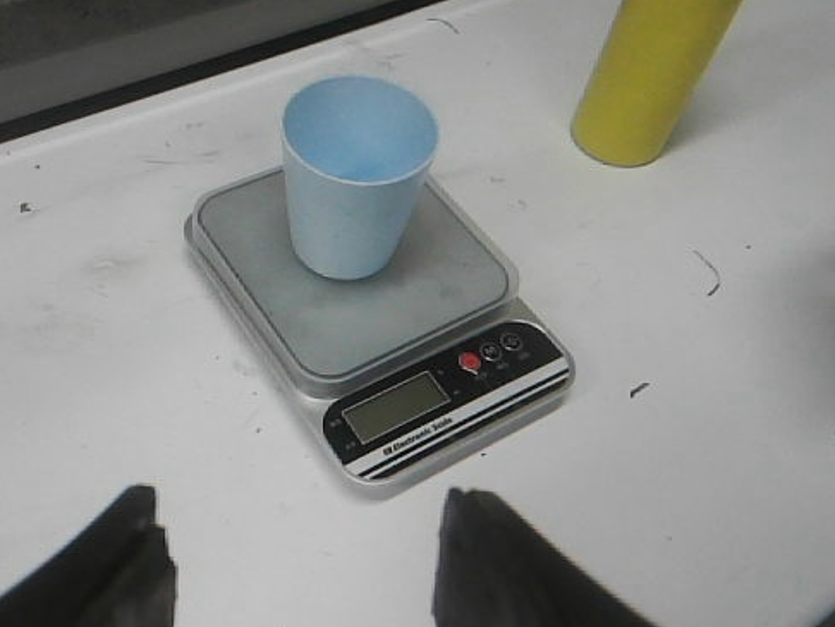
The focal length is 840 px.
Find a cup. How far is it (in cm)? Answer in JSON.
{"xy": [358, 133], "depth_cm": 43.2}
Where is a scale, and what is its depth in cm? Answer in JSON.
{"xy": [411, 365], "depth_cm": 43.7}
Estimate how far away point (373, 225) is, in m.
0.403
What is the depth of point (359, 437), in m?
0.412
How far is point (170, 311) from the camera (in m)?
0.474
